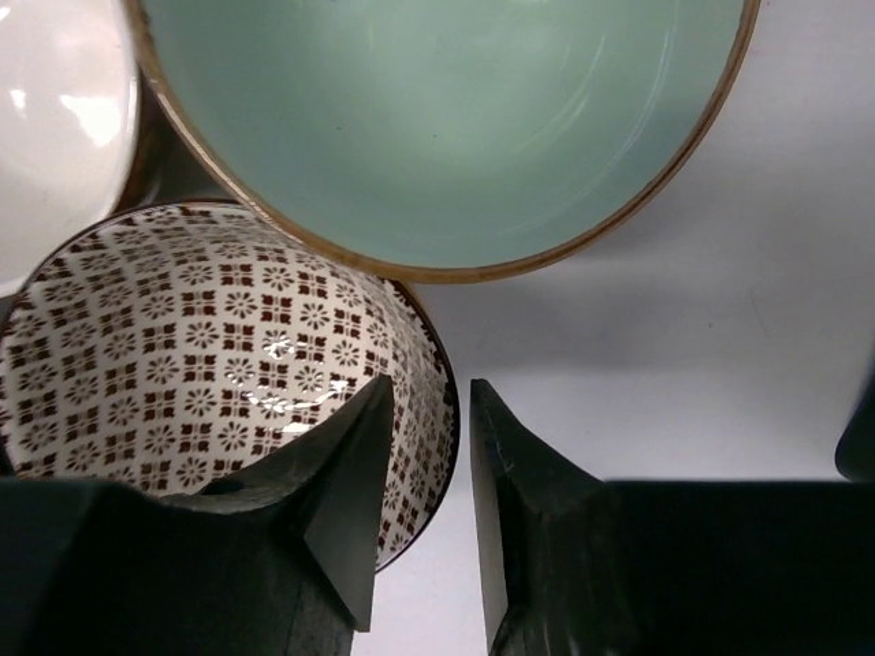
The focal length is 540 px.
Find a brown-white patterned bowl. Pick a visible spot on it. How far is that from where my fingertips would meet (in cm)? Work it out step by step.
Where the fingertips would meet: at (429, 392), depth ≈ 14.9 cm
Brown-white patterned bowl: at (205, 357), depth ≈ 17.1 cm
Ahead = object depth - fingertip depth = 17.1 - 14.9 = 2.2 cm
Right of the fingertips ≈ -7.2 cm
Down from the fingertips ≈ -0.8 cm
Distance = sqrt(ahead^2 + right^2 + down^2) = sqrt(2.2^2 + (-7.2)^2 + (-0.8)^2) = 7.6 cm
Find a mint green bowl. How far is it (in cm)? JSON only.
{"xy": [451, 125], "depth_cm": 14.9}
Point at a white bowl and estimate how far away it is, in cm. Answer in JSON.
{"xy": [56, 110], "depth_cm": 17.3}
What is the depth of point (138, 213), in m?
0.115
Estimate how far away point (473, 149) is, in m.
0.146
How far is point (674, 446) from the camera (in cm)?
21.7
